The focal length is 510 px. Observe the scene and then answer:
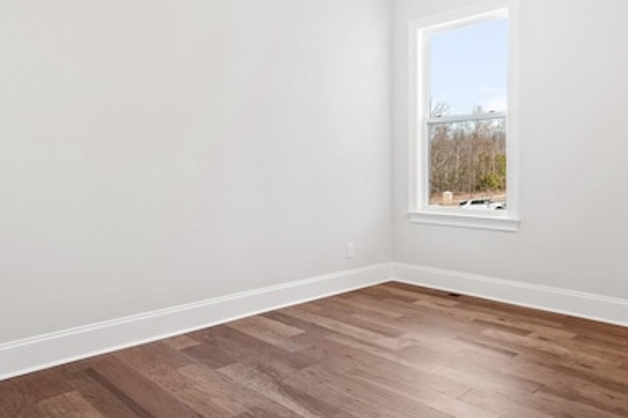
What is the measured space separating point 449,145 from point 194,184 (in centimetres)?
230

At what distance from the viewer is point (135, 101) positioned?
289 centimetres

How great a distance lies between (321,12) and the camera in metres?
3.95

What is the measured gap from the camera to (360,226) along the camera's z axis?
4.44 metres

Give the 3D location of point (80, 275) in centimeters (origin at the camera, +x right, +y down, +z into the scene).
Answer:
(-126, 35, 276)

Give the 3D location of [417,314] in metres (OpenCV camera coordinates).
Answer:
(0.72, 0.73, 3.65)

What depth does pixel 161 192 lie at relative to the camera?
3057 millimetres

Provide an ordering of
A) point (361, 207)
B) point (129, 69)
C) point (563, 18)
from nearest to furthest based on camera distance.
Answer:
point (129, 69) → point (563, 18) → point (361, 207)

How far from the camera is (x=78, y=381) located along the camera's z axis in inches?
98.4

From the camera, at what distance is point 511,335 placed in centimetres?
320

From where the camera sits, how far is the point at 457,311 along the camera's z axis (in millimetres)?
3725

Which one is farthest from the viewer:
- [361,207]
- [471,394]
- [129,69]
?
[361,207]

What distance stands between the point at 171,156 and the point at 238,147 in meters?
0.52

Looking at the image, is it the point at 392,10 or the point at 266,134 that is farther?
the point at 392,10

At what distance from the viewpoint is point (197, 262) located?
3.28 metres

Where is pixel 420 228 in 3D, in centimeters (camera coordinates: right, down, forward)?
(93, 16, 451)

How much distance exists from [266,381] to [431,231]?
236 cm

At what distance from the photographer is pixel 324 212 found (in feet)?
13.5

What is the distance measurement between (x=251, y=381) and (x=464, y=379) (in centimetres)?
103

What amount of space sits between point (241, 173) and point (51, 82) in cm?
133

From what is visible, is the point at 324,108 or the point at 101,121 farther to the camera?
the point at 324,108

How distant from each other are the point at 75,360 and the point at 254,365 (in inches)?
37.7

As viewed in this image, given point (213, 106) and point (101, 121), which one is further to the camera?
point (213, 106)
